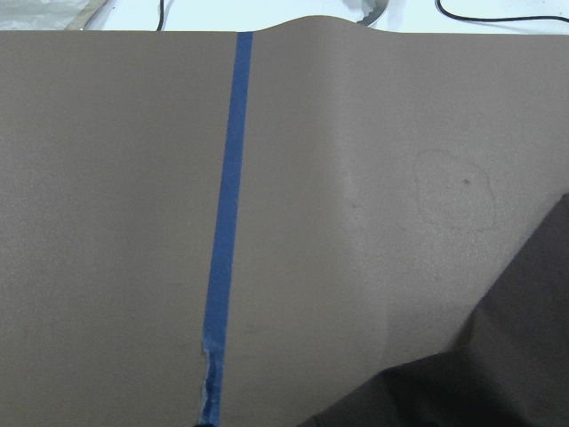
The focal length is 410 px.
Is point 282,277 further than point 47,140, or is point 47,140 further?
point 47,140

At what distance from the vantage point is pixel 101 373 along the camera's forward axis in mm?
168

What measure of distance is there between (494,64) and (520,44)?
0.096 ft

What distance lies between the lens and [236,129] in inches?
9.10

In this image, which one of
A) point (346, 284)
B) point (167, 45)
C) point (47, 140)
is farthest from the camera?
point (167, 45)

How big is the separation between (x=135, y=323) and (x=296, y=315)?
0.069 meters

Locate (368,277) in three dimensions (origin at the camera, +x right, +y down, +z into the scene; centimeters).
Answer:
(3.8, 2.8, 18.7)

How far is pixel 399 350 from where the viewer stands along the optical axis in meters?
0.171

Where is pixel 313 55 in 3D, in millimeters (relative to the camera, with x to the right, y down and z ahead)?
(18, -101, 261)

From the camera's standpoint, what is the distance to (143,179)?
215 mm

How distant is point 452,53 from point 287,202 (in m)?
0.152

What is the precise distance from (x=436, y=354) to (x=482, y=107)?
0.147 m

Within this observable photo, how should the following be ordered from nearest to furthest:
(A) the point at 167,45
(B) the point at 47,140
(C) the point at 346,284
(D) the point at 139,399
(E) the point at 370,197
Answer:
(D) the point at 139,399 < (C) the point at 346,284 < (E) the point at 370,197 < (B) the point at 47,140 < (A) the point at 167,45

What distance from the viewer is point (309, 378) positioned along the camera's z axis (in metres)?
0.166

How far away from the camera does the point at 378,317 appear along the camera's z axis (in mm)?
178

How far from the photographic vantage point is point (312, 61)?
0.258 m

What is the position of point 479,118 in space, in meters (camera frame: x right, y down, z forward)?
(0.110, -0.055, 0.234)

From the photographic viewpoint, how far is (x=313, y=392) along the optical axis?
0.163 m

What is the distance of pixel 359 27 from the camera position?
27.3cm

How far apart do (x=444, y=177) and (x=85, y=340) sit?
18.6 cm

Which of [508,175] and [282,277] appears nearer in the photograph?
[282,277]

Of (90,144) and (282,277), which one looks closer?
(282,277)

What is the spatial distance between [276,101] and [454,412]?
0.179 metres
